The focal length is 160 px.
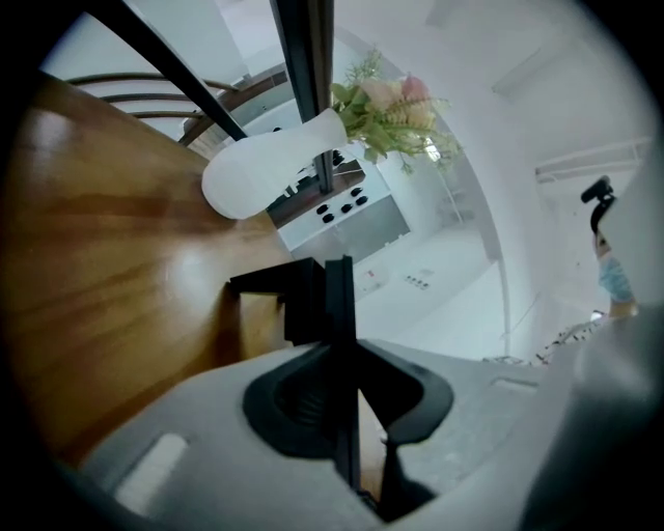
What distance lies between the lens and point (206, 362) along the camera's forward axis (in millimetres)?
80

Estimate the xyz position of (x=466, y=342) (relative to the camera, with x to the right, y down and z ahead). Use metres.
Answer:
(1.333, 0.818, 1.271)

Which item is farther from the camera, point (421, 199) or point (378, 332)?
point (421, 199)

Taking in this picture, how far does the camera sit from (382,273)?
2303mm

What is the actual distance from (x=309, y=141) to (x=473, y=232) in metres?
2.892

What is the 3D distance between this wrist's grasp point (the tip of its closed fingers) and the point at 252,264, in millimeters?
178

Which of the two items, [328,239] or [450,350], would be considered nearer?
[450,350]

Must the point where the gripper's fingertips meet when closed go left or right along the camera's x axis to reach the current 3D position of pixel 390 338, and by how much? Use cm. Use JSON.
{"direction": "right", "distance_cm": 43.5}

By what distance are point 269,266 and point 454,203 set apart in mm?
3352

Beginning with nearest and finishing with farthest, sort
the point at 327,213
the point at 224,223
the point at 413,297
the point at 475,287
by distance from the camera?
1. the point at 224,223
2. the point at 475,287
3. the point at 413,297
4. the point at 327,213

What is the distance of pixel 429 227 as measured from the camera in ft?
10.303

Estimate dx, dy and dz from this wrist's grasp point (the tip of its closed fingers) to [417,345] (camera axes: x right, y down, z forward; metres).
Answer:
(0.691, 0.670, 1.109)

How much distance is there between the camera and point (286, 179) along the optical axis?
0.204m

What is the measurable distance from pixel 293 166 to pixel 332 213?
2.910 metres

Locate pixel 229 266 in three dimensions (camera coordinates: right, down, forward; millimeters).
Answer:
(-129, 1, 163)

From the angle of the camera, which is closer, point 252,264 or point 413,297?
point 252,264

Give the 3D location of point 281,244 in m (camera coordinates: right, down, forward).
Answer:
(-0.147, -0.053, 0.384)

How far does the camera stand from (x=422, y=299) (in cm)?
145.4

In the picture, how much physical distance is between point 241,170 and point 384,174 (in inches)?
135.35

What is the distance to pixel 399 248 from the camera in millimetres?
3170

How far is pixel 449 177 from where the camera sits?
225.7cm

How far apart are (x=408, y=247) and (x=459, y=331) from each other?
2219 millimetres

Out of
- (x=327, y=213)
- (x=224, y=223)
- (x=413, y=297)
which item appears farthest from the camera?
(x=327, y=213)

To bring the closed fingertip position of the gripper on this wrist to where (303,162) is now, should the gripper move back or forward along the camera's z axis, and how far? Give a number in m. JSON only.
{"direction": "forward", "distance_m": 0.088}

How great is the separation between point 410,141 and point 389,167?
346.3 centimetres

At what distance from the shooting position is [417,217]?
3.092 m

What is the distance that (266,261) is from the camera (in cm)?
26.0
